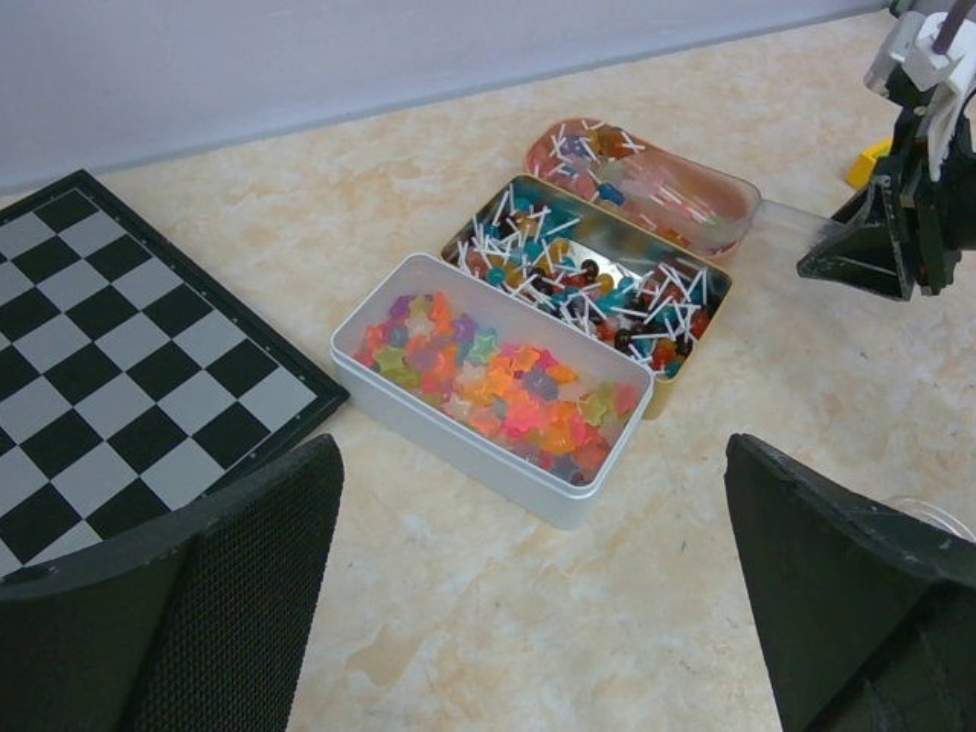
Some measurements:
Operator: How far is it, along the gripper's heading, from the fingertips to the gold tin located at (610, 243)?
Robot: 326 millimeters
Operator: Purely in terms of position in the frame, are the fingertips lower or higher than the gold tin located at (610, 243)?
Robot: lower
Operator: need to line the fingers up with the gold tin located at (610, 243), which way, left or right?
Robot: right
